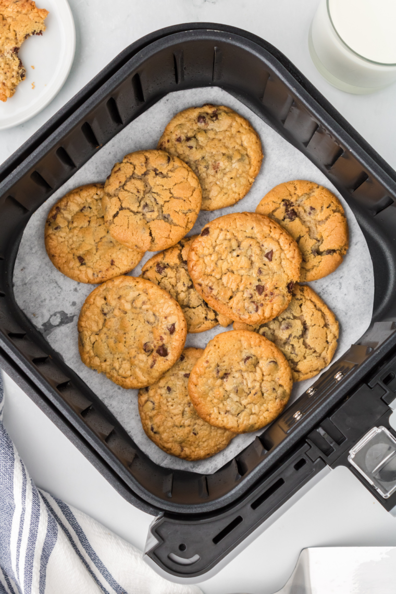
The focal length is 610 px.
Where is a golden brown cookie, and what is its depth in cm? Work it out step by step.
Pixel: (178, 415)
Edge pixels: (163, 375), (196, 458)
Apparent size = sqrt((196 - 163)^2 + (458 - 375)^2) = 89 px
Actual size ≈ 6.0 cm
Depth = focal length * actual size / apparent size = 610 * 6.0 / 89 = 41.1 cm
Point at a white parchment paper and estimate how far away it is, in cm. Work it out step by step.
Pixel: (70, 295)
Edge pixels: (31, 319), (346, 203)
Apparent size = sqrt((346 - 31)^2 + (319 - 203)^2) = 336 px
Actual size ≈ 22.5 cm
Depth = focal length * actual size / apparent size = 610 * 22.5 / 336 = 40.8 cm
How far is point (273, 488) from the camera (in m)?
0.354
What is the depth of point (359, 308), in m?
0.409
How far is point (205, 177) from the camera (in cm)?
40.8
